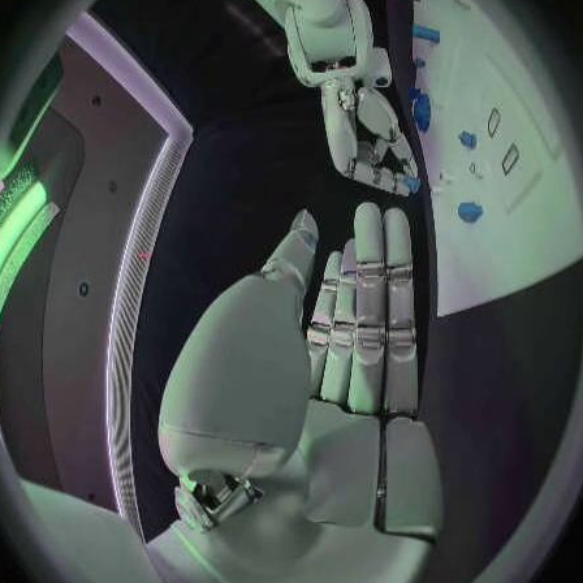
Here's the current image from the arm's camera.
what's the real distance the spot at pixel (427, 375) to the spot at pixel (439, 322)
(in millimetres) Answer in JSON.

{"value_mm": 72}

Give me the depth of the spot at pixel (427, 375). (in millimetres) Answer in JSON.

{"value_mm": 226}

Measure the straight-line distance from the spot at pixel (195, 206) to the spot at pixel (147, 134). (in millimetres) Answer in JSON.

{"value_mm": 866}

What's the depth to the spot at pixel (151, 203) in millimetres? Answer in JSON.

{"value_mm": 1161}

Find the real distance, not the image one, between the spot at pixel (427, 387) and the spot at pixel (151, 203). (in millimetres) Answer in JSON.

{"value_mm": 1826}

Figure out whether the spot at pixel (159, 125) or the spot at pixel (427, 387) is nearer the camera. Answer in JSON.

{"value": "spot at pixel (427, 387)"}

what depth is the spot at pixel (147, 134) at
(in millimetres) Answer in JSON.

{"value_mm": 1010}

